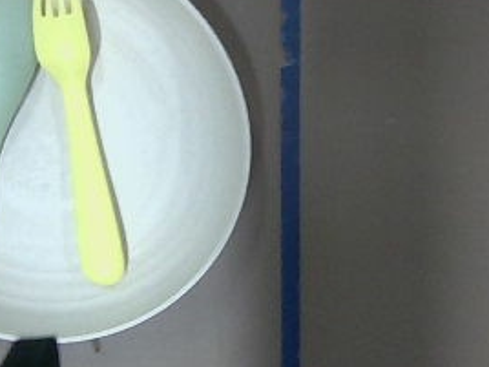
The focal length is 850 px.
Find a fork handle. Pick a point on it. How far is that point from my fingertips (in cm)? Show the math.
Where the fingertips would meet: at (315, 357), depth ≈ 15.9 cm
Fork handle: at (99, 225), depth ≈ 42.3 cm
Forward = object depth - fingertip depth = 42.3 - 15.9 = 26.4 cm
Right of the fingertips ≈ -8.8 cm
Down from the fingertips ≈ -0.1 cm
Distance = √(forward² + right² + down²) = √(26.4² + (-8.8)² + (-0.1)²) = 27.8 cm
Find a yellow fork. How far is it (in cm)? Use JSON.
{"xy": [59, 2], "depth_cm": 39.5}
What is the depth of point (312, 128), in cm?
42.7
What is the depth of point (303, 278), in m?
0.445
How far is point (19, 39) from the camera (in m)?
0.397
